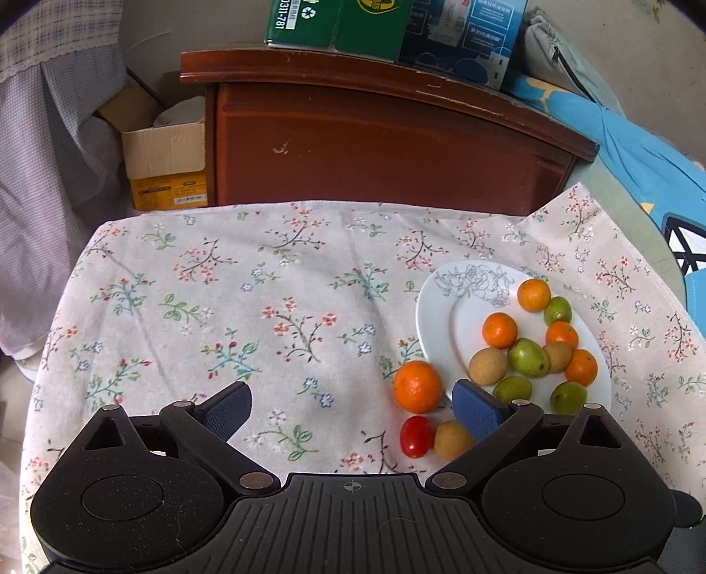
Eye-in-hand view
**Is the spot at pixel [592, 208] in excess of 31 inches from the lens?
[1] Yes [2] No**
2

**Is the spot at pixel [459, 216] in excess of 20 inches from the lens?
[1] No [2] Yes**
1

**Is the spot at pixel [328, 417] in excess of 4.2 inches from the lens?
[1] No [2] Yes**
2

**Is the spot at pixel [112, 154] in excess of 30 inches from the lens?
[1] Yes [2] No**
2

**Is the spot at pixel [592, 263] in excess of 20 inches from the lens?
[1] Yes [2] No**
2

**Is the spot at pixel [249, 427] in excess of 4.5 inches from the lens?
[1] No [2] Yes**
2

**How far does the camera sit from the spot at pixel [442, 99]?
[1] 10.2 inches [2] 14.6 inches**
1

